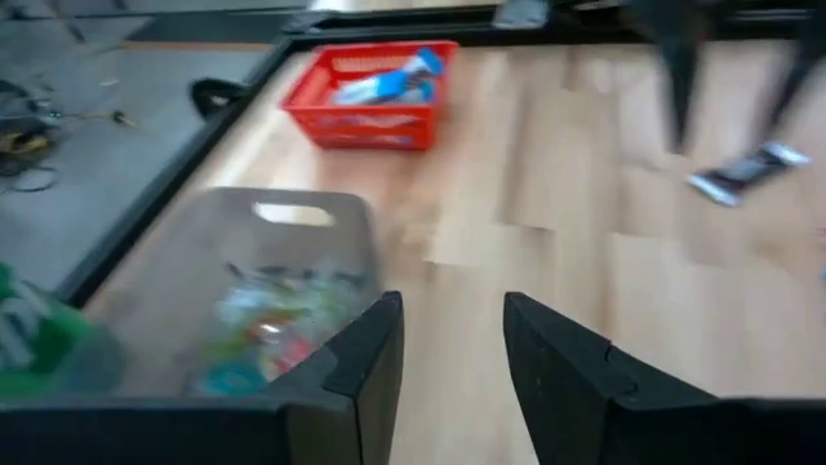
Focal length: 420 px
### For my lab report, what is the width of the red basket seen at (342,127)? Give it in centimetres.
About 15.4cm

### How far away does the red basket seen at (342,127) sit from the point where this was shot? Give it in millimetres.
About 397mm

